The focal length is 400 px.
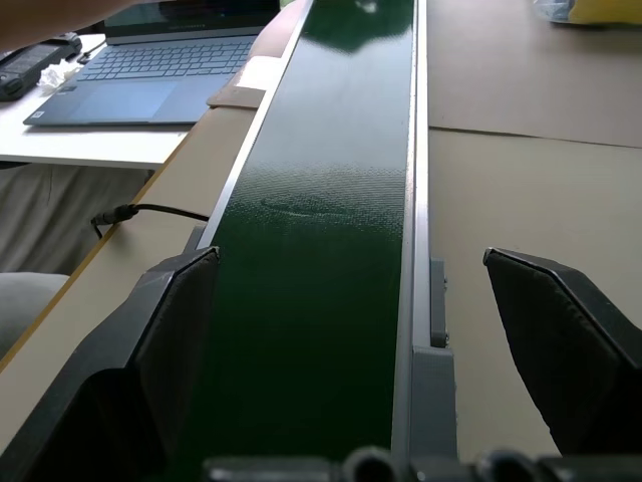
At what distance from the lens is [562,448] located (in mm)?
72

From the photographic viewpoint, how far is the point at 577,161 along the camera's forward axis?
0.270 metres

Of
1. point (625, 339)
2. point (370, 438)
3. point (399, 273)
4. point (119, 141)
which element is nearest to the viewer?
point (625, 339)

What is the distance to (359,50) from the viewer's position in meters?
0.246

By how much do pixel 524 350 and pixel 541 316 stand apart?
0.011 meters

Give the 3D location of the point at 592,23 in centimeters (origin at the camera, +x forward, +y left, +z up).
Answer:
(37.9, -26.4, 21.4)

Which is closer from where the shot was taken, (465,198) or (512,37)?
(465,198)

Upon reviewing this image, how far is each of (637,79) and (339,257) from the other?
0.345 meters

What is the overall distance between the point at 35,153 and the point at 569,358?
0.610 meters

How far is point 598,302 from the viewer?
71 millimetres

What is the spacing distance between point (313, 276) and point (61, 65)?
27.64 inches

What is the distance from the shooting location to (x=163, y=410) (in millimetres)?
67

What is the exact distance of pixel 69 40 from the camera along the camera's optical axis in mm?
655

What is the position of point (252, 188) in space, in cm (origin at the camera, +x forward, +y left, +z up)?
(18.0, 3.1, 2.5)

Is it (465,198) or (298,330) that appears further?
(465,198)

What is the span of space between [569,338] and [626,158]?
0.268 m

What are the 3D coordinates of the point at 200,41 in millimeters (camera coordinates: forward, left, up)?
(598, 185, 309)

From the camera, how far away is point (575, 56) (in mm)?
358

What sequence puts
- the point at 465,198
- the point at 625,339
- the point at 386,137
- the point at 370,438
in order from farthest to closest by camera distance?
the point at 465,198
the point at 386,137
the point at 370,438
the point at 625,339

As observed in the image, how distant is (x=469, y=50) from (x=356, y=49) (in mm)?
191

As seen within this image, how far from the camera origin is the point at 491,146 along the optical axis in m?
0.287

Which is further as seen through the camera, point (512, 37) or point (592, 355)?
point (512, 37)

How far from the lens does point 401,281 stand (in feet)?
0.462
